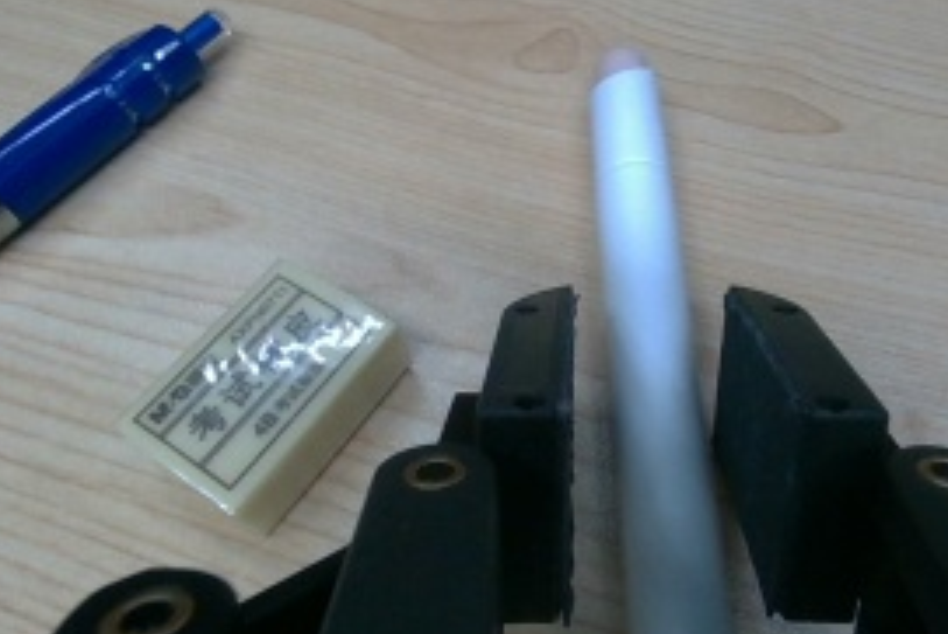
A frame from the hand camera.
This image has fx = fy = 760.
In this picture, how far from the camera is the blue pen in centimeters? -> 12.3
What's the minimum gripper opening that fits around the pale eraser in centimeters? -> 3.1
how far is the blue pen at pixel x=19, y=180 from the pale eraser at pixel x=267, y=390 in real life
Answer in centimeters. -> 6.4
